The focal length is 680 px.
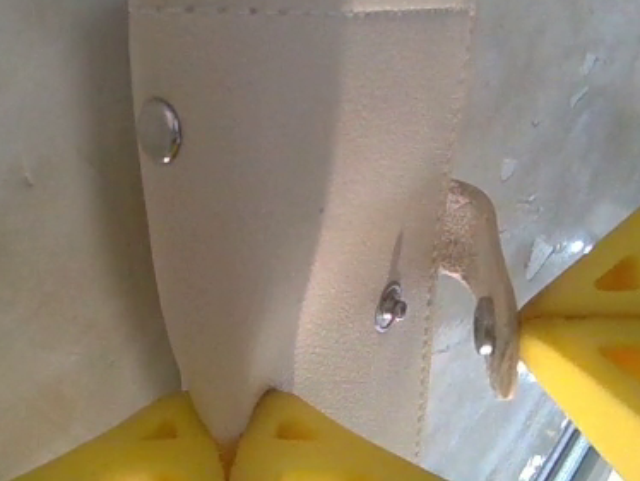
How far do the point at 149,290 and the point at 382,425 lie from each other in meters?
0.054

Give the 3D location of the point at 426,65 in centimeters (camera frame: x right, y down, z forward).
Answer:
(1.6, -2.7, 10.6)

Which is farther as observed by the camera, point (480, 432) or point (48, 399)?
point (480, 432)

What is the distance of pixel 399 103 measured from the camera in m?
0.101

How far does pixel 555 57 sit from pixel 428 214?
0.281 feet

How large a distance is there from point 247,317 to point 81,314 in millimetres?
27

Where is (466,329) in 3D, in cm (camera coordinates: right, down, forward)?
(3.8, 2.3, 18.9)

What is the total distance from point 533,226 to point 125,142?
14.4 cm

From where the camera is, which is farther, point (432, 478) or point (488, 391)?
point (488, 391)

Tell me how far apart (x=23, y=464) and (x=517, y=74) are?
0.139 m

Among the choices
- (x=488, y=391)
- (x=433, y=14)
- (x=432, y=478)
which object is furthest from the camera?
(x=488, y=391)

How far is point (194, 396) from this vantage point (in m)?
0.086

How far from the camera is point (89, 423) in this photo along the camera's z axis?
9.9 centimetres

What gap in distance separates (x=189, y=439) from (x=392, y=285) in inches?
1.92

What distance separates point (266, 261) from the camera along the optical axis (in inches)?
3.19

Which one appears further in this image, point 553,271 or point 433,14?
point 553,271

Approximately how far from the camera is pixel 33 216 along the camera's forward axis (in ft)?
0.268

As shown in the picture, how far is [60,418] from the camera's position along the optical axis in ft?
0.310

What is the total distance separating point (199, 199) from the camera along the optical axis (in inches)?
3.00

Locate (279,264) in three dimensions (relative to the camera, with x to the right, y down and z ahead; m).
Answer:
(-0.005, 0.003, 0.084)

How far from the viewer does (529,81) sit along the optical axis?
0.578 ft

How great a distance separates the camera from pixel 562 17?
180 millimetres

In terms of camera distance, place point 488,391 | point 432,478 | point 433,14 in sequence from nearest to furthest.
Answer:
point 432,478 < point 433,14 < point 488,391
